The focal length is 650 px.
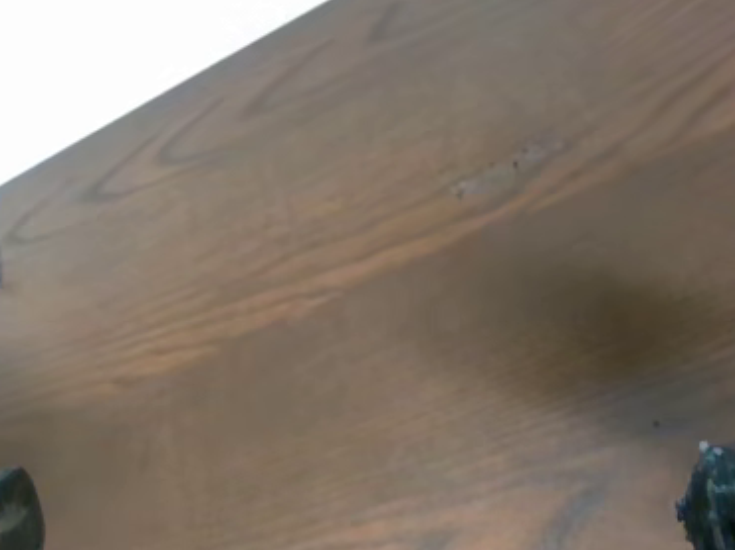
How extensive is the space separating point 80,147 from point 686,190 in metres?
0.61

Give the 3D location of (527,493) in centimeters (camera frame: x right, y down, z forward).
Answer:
(8.6, 11.8, 34.6)

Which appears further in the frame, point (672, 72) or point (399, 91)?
point (399, 91)

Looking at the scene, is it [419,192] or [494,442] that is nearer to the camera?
[494,442]

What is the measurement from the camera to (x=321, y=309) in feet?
1.52

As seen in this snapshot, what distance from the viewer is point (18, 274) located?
640 millimetres

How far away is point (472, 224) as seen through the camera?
0.45 meters

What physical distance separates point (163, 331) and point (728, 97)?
438 mm

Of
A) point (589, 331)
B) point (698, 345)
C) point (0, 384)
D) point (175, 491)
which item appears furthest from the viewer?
point (0, 384)

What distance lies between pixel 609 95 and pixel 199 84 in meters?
0.42

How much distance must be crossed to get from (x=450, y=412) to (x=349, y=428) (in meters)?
0.07

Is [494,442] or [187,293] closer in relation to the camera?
[494,442]

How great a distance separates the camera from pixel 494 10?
550mm

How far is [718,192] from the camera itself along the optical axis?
0.39 meters

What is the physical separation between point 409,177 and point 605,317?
0.19 meters

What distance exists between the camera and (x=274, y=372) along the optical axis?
452mm

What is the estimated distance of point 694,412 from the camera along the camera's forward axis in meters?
0.34

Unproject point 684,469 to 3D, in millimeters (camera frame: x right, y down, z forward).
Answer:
(158, 98, 322)

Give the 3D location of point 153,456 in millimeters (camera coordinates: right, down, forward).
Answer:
(-155, 132, 458)

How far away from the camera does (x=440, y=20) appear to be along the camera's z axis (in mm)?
573

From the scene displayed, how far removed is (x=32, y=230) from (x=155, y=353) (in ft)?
0.88

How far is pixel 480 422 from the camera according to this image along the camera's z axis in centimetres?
37.7

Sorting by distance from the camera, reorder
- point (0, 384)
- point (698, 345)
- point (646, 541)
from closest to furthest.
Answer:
point (646, 541), point (698, 345), point (0, 384)
